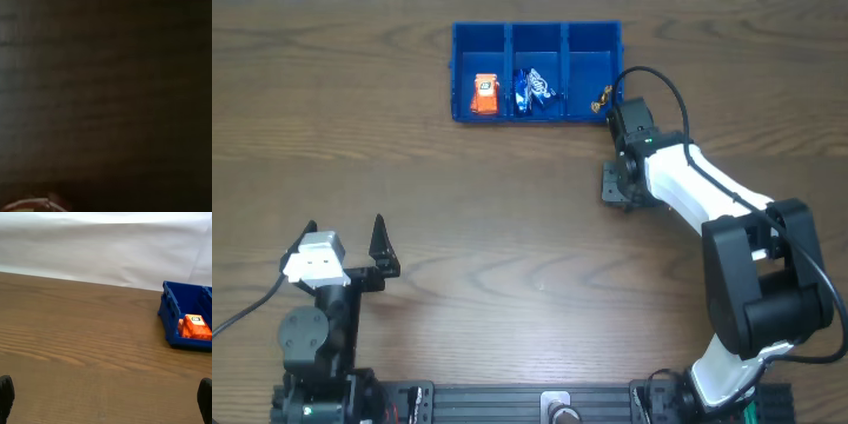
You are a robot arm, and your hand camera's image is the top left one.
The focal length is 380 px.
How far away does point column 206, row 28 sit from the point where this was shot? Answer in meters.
Estimated at 0.094 meters.
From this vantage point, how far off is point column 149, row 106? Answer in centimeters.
9.5 centimeters or so.
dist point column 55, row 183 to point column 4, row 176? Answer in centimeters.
That's roughly 1.3 centimeters.
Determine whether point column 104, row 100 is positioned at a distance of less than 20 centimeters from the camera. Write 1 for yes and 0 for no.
1
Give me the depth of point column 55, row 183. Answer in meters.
Maybe 0.094 meters.
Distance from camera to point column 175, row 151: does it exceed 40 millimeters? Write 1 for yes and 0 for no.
1
